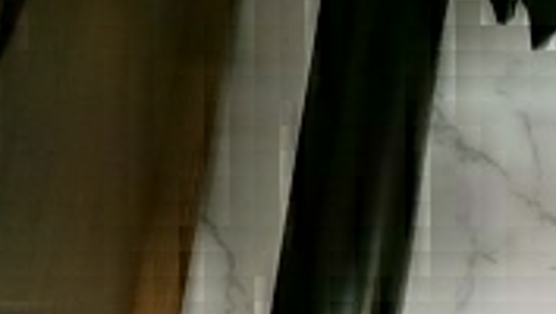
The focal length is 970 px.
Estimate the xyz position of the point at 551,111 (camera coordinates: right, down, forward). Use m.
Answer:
(0.066, -0.011, 0.232)

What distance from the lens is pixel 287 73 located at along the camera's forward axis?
241 millimetres

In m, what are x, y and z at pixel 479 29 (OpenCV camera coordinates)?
(0.049, -0.031, 0.237)

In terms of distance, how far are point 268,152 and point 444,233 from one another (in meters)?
0.047

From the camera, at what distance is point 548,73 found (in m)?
0.233

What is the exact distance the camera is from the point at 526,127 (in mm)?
232

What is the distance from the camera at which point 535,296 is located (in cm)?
22.5

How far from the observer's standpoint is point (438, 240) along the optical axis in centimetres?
23.0

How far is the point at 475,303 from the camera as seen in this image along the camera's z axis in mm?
227

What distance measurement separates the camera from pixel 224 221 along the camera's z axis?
237 millimetres

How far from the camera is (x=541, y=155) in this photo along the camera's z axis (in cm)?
23.0

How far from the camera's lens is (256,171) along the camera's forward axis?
9.36 inches

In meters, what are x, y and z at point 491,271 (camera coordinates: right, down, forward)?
(0.051, 0.027, 0.228)

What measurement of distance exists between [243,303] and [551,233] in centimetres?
7.5
